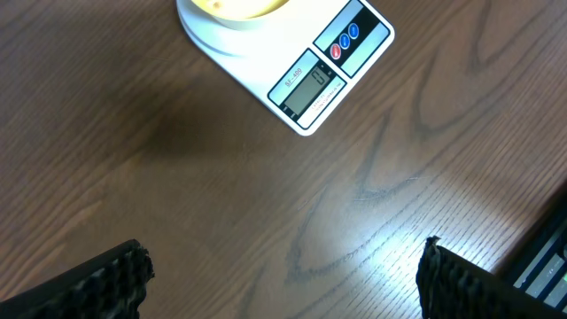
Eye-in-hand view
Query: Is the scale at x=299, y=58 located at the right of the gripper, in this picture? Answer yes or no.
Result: Yes.
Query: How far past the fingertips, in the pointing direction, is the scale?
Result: 9.5 inches.
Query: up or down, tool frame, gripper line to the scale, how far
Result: 1.4 inches up.
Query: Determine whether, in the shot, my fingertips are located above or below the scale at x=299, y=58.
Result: Below.
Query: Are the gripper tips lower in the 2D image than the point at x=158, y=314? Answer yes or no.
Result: No.
